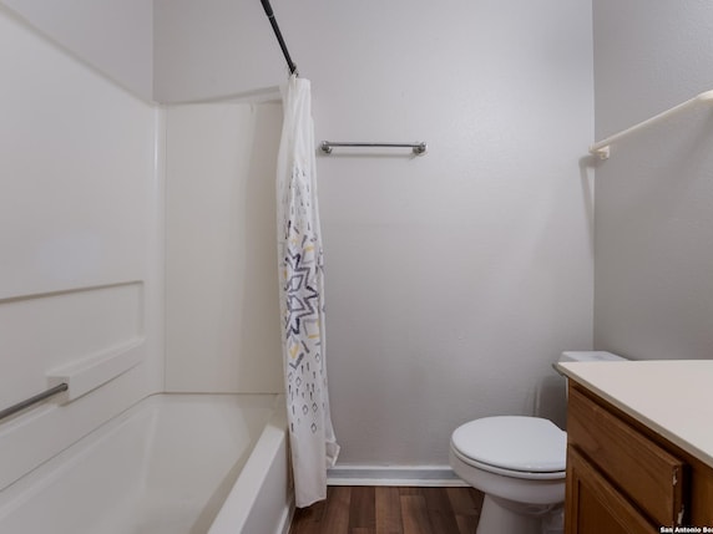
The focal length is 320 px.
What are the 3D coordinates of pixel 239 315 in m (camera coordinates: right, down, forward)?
(-0.54, 0.23, 1.53)

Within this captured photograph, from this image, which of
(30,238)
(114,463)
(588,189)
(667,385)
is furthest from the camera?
(588,189)

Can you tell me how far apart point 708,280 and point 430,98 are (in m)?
1.24

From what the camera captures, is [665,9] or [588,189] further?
[588,189]

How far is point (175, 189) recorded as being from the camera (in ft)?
5.06

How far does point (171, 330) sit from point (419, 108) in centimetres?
157

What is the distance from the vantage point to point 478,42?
1465 mm

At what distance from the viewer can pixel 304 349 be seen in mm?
1283

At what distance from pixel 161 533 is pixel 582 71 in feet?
8.58

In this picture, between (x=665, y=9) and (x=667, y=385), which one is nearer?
(x=667, y=385)

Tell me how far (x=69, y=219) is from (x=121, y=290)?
1.19 ft

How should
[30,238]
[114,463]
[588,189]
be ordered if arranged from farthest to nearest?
[588,189] > [114,463] > [30,238]

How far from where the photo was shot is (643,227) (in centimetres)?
118

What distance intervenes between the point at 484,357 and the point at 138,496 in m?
1.55

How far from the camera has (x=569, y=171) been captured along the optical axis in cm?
146

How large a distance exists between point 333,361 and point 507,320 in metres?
0.85

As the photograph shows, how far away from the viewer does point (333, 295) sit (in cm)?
152

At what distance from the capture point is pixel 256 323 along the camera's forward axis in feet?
5.00

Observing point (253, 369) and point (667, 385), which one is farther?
point (253, 369)

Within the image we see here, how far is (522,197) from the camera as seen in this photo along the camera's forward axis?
58.0 inches

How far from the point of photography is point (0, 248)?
895mm

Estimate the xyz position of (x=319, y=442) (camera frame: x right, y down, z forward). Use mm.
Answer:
(-146, 714, 1305)

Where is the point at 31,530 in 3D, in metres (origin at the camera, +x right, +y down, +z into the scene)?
(-0.91, 0.74, 0.93)
